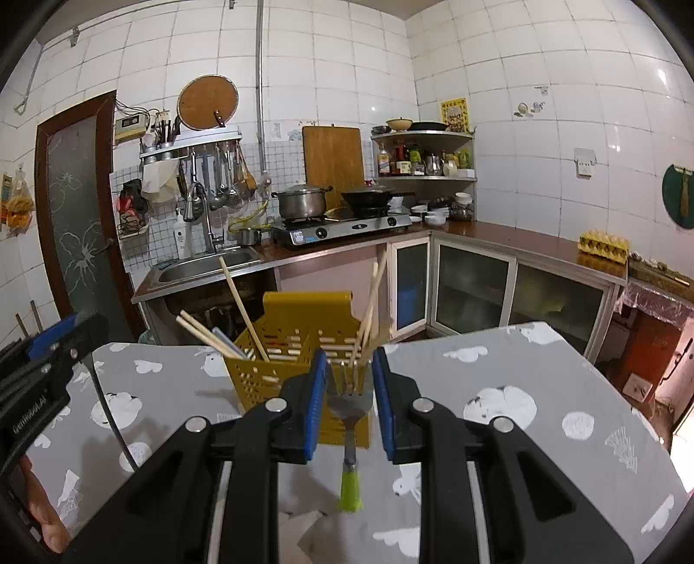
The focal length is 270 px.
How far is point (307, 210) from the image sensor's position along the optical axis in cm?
126.0

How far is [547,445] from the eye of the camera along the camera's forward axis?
21.5 cm

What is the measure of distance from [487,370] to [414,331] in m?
1.30

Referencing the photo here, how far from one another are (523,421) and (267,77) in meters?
1.93

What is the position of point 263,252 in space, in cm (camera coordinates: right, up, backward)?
(-40.0, 15.2, -121.2)

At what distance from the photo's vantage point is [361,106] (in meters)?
1.63

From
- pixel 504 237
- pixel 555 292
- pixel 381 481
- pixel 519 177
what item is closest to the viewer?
pixel 381 481

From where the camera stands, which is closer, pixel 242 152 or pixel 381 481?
pixel 381 481

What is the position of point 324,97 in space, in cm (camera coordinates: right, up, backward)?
(-16.0, 126.1, -147.8)

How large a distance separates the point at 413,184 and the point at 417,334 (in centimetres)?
113.9

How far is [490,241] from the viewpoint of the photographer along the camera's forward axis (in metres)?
1.17

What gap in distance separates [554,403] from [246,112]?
5.918ft

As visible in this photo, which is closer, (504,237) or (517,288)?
(517,288)

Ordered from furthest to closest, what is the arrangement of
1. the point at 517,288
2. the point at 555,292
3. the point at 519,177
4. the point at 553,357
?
the point at 519,177, the point at 517,288, the point at 555,292, the point at 553,357

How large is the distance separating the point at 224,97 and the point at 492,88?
68.35 inches

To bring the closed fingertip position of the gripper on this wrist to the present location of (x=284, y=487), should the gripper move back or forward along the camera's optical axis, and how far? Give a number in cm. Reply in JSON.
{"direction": "forward", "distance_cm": 9.3}

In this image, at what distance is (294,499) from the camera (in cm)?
20.8

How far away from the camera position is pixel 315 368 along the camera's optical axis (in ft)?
0.33

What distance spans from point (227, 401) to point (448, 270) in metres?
1.38

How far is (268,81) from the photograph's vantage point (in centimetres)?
126.0

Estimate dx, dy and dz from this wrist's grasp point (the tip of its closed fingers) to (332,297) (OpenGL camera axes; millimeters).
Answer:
(-18, 22, -169)

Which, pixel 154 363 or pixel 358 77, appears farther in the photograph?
pixel 358 77

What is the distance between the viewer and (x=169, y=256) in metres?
1.29

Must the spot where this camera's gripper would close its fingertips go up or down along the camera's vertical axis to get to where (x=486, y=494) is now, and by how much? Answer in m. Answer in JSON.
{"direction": "down", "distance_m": 0.017}

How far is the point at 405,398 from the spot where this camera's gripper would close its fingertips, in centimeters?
5.2

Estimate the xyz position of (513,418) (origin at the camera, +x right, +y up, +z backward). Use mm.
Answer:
(220, -178, -272)

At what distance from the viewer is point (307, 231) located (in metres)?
1.17
